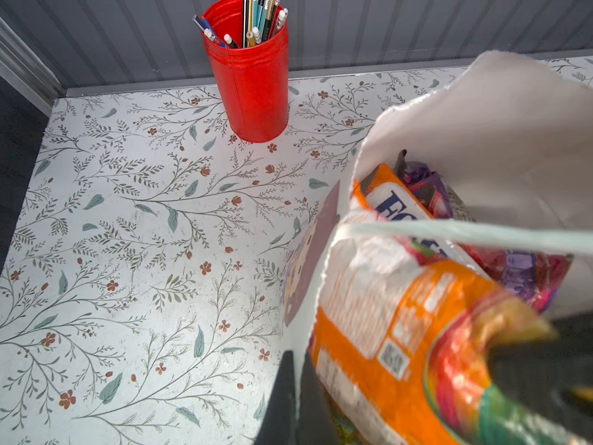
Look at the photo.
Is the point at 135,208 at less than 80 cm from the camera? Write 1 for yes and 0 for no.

1

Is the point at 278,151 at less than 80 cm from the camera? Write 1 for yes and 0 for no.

1

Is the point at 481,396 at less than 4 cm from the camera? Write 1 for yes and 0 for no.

0

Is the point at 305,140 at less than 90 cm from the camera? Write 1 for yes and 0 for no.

1

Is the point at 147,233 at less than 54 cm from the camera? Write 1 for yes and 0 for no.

1

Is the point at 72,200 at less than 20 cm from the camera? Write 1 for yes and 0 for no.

0

